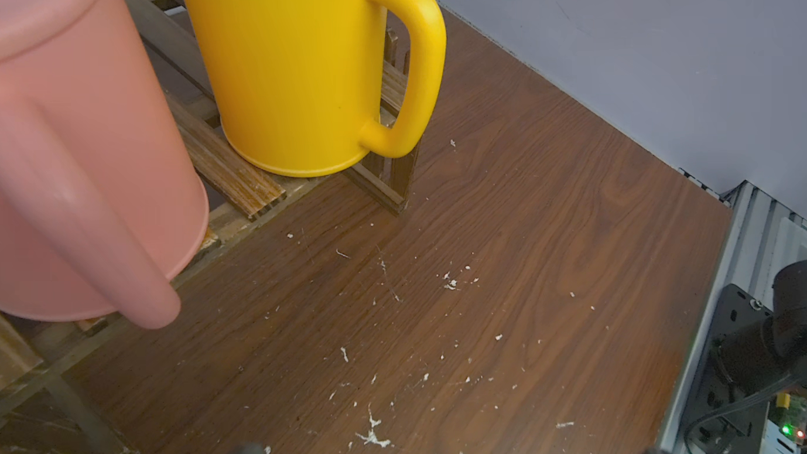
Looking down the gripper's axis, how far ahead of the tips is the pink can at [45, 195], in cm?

3.2

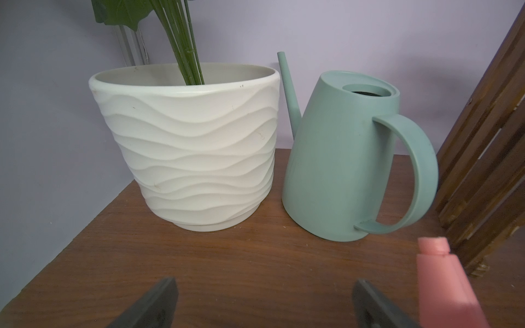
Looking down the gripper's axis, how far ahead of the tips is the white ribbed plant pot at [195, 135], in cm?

10.6

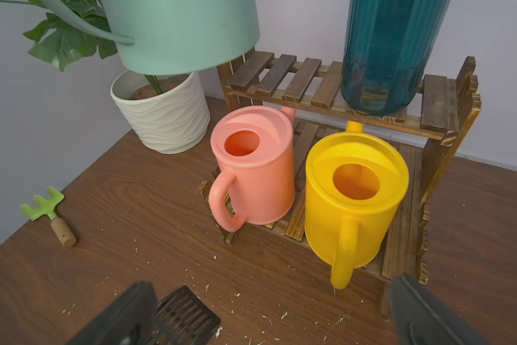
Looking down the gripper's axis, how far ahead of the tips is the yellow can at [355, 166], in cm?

14.4

